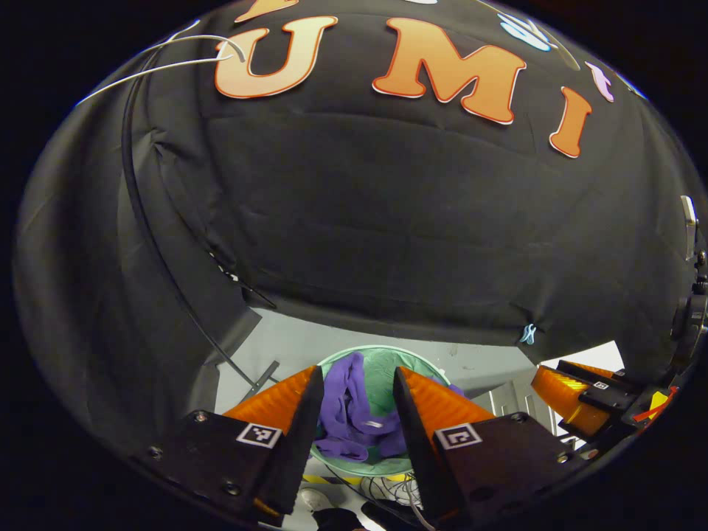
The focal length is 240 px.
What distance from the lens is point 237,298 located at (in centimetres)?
102.9

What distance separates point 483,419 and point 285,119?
2.221ft

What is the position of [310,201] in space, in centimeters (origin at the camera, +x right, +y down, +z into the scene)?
(-13.0, -21.3, 66.2)

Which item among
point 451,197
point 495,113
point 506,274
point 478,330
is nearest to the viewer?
point 495,113

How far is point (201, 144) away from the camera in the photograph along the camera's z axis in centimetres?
53.6

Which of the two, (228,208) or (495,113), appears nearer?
(495,113)

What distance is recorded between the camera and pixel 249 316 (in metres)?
1.054

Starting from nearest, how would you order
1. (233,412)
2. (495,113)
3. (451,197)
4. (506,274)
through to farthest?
(233,412), (495,113), (451,197), (506,274)

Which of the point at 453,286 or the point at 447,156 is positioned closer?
the point at 447,156

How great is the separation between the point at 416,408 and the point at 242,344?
109.5cm

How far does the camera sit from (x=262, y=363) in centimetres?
90.2

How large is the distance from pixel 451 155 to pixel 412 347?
0.908m

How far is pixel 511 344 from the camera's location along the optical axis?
0.962 m

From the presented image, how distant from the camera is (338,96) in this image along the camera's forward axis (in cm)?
40.6

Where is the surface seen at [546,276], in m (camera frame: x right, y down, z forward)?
(0.679, 0.039, 0.631)

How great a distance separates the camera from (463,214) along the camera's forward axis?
582 mm

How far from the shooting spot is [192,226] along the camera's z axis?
28.31 inches

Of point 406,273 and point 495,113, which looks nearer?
point 495,113

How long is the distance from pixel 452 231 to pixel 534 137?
0.392 meters

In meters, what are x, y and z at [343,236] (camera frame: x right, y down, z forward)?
(-0.034, -0.105, 0.738)

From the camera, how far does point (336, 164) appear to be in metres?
0.560

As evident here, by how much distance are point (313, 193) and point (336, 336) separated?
2.378ft

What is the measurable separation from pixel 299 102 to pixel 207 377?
1182mm
